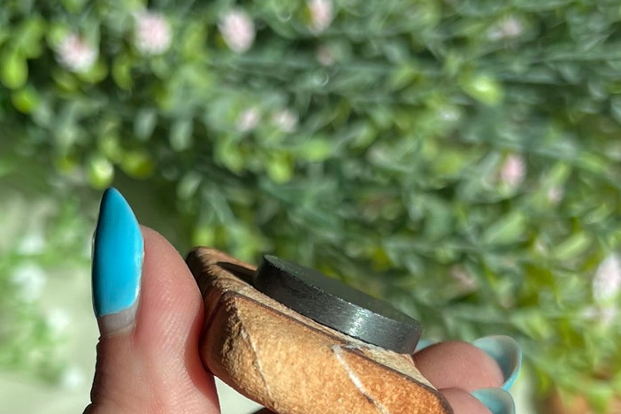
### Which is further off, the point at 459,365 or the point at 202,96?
the point at 202,96

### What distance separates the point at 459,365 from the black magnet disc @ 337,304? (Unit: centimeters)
3.7 cm

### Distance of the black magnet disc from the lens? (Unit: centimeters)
22.1 cm

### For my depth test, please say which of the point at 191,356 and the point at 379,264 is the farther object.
the point at 379,264

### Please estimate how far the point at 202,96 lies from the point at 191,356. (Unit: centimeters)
9.5 cm

